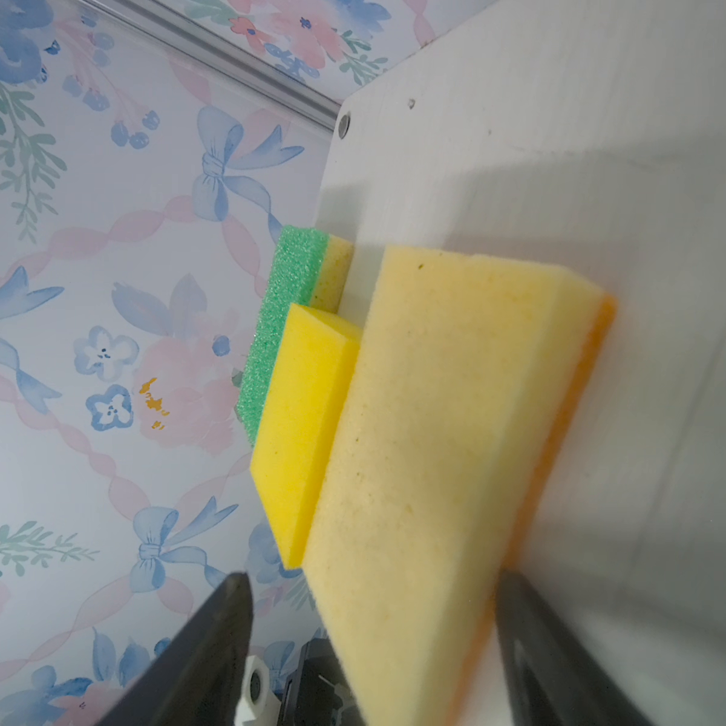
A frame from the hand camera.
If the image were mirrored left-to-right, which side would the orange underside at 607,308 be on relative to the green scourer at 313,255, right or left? Left
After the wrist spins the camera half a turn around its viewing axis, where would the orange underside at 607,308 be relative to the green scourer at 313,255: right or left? Left
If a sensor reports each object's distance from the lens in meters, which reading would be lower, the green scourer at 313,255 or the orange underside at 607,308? The orange underside
